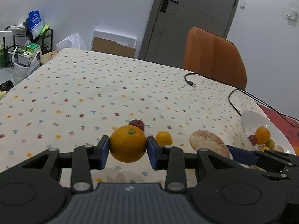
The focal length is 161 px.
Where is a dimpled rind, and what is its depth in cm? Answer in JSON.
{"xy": [128, 144], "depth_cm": 13.4}
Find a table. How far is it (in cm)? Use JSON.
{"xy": [87, 95], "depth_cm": 28.4}
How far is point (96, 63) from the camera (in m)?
0.40
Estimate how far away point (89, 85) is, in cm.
31.0
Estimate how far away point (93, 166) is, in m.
0.10
